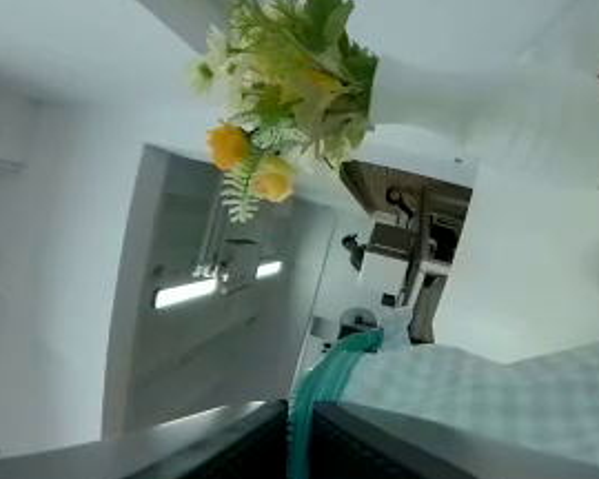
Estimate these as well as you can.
**Question:** I'm checking: the surface at [112, 160] further than 1 meter from the camera? Yes or no?
**Answer:** yes

**Question:** Let me know the depth of the surface at [384, 462]. (Unit: meters) Just the number.
**Answer:** 0.07

**Question:** Which is nearer to us in this shot, the surface at [526, 265] or the surface at [435, 36]?
**Answer:** surface at [526, 265]

**Question:** In this picture, how far from the camera is the surface at [116, 271] in meters? Just the number.
**Answer:** 1.59

**Question:** As seen in the photo, which lies farther from the camera: the surface at [109, 103] or the surface at [154, 322]?
**Answer:** surface at [154, 322]

**Question:** If you stretched a string from the surface at [116, 271] straight to the surface at [109, 103], how long would it be in meters? Just the number.
**Answer:** 0.88

